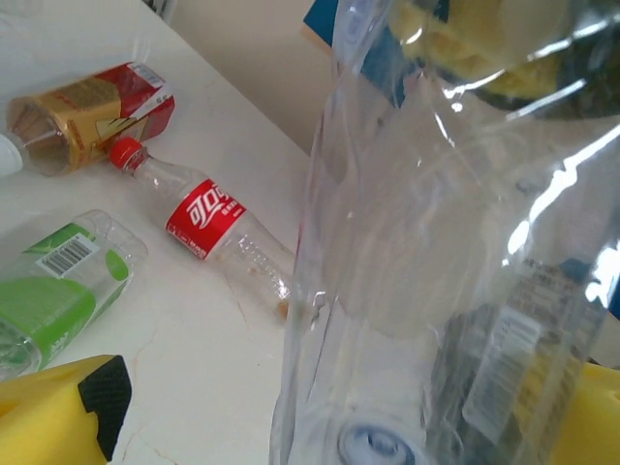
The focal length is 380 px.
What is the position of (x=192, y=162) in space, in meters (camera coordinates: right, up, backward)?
(-0.137, 0.081, -0.441)

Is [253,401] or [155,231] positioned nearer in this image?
[253,401]

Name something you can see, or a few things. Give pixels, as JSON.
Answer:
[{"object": "clear bottle", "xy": [406, 271]}]

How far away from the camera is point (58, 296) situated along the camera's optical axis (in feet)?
0.716

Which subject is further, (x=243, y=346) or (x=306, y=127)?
(x=306, y=127)

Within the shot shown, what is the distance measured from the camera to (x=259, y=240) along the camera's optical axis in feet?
1.143

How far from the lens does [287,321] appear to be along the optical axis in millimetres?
374

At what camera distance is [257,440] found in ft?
0.948

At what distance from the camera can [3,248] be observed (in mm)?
270

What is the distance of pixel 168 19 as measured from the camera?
66.7 centimetres

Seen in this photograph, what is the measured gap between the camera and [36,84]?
377 mm

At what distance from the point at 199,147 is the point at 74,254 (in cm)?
25.5

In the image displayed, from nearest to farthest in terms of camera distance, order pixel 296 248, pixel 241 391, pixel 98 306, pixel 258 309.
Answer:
1. pixel 98 306
2. pixel 241 391
3. pixel 258 309
4. pixel 296 248

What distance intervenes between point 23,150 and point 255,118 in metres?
0.343

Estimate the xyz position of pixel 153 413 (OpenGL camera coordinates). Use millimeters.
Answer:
(-109, -125, -261)

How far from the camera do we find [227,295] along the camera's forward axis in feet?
1.165

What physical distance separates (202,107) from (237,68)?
0.192 meters

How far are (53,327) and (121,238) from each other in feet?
0.241
